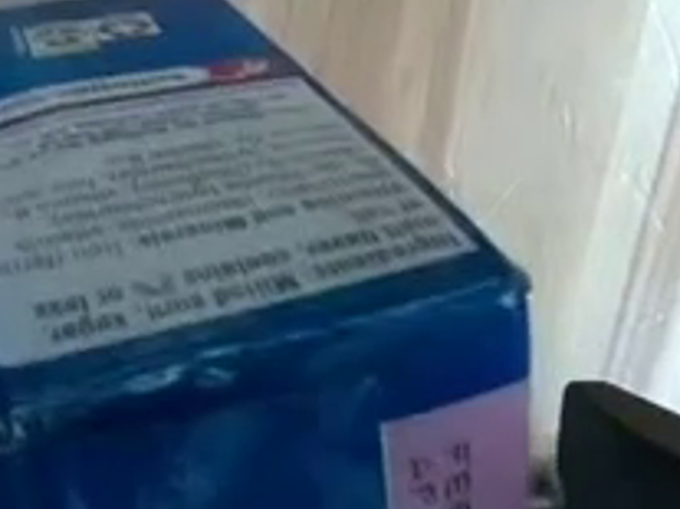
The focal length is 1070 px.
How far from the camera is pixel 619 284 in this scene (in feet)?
0.818

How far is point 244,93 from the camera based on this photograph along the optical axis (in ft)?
0.379

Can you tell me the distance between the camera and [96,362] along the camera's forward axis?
7.3 cm

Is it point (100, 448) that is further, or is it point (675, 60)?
point (675, 60)

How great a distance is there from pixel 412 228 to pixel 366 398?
0.63 inches

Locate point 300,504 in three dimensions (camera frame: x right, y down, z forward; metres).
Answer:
(-0.003, 0.018, 0.080)

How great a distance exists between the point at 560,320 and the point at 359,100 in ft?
0.250

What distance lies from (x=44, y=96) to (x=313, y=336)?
0.059m

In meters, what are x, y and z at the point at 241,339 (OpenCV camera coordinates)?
(-0.007, 0.006, 0.074)

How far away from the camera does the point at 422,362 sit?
0.259ft

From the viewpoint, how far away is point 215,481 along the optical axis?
7.7 cm

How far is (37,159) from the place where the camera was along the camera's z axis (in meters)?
0.104

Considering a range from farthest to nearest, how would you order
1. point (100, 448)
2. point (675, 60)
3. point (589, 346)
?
point (589, 346) → point (675, 60) → point (100, 448)

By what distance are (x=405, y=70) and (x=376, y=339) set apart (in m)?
0.135

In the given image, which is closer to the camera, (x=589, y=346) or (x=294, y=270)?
(x=294, y=270)

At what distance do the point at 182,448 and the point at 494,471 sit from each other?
2.6 cm

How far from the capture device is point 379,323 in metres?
0.077

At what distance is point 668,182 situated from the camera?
0.790 ft

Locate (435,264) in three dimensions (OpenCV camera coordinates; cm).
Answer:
(0.7, 0.1, 8.2)

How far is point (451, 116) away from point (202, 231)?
0.132m

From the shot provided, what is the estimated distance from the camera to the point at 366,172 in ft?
0.315

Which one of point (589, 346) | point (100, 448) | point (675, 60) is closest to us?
point (100, 448)
